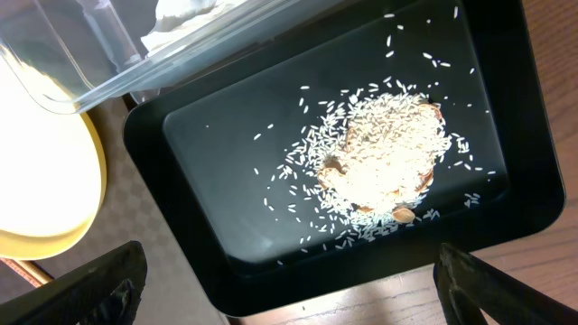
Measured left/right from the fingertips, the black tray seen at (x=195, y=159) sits 7.9 centimeters left.
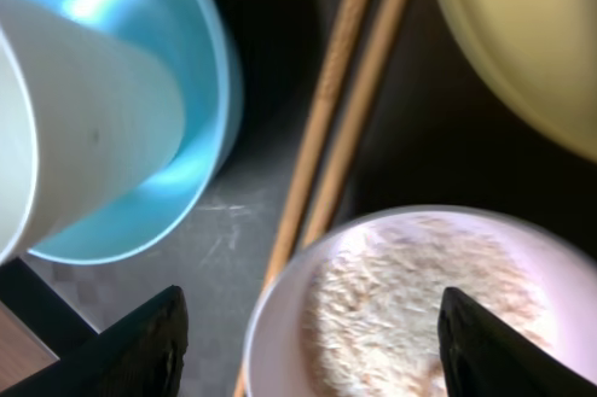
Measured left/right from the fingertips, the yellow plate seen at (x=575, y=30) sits 9.4 centimeters right.
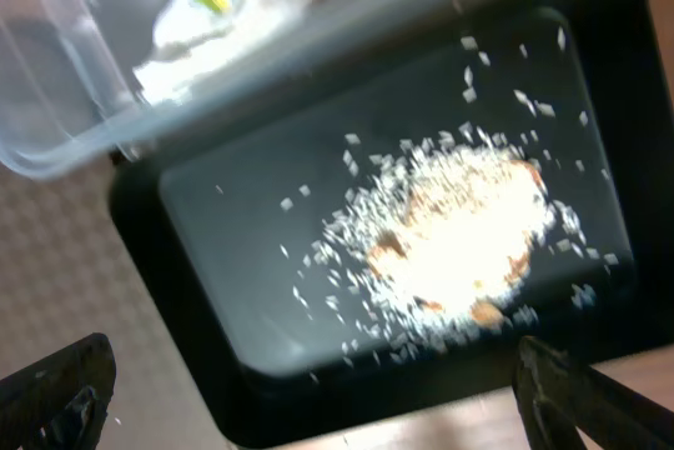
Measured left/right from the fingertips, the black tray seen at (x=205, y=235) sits 6.7 centimeters left.
